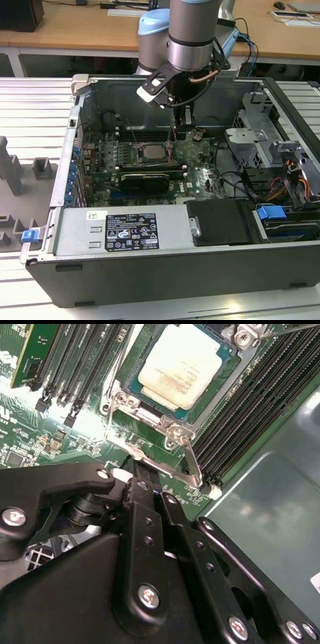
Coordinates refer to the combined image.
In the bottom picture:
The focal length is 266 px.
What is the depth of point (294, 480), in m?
0.169
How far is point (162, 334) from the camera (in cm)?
15.8
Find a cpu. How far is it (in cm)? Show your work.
Position in the image: (182, 362)
Opposite edges: (152, 348), (208, 384)
Span in pixels = sqrt((208 - 152)**2 + (384 - 348)**2) = 67 px
Real span ~ 4.3 cm
Depth = focal length * real span / span in pixels = 266 * 4.3 / 67 = 17.1 cm
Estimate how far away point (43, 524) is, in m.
0.095
